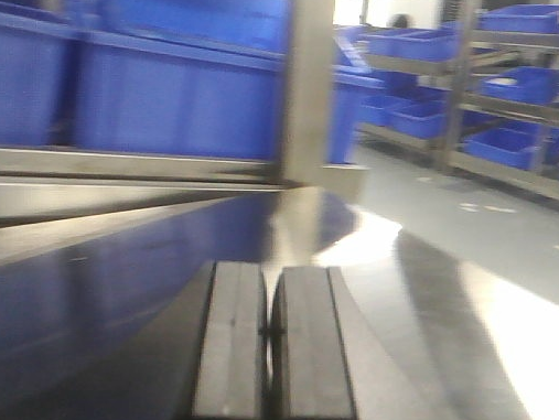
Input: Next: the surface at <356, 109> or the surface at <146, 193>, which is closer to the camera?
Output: The surface at <146, 193>.
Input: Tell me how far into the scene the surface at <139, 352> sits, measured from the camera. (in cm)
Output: 8.3 cm.
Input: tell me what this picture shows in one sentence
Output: a closed two-finger gripper points over a shiny metal surface, with blue plastic bins on racks in the background.
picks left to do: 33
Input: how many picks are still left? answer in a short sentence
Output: there are 33 picks left to do.
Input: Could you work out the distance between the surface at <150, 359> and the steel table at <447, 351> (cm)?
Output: 36.2 cm.
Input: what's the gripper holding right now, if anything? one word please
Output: nothing
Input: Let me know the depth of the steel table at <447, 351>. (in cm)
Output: 40.6 cm.
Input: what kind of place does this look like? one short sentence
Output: it looks like a storage or work area with metal shelving full of blue bins.
